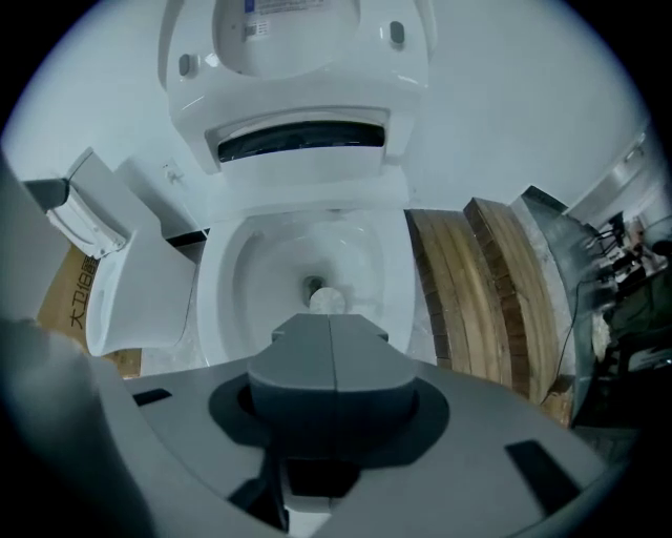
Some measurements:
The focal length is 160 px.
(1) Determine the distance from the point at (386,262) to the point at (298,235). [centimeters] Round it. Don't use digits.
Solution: Twenty-four centimetres.
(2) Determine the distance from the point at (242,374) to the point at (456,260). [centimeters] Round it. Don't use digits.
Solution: Seventy-eight centimetres.
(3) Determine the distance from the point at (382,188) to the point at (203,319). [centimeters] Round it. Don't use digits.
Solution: Thirty-nine centimetres.
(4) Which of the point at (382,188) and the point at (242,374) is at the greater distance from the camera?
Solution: The point at (382,188).
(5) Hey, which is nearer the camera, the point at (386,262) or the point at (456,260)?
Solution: The point at (386,262).
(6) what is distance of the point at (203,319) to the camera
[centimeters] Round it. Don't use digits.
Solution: Twenty-one centimetres.
